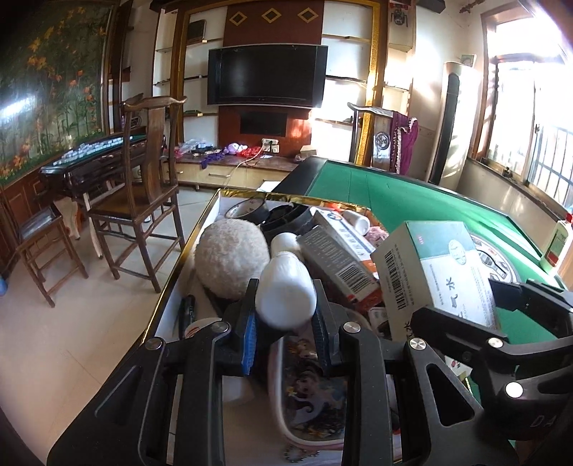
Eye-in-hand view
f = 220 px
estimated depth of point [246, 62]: 1.7 metres
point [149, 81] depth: 2.0 metres
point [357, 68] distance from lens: 1.6 metres
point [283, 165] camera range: 2.1 metres
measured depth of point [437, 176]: 1.6 metres
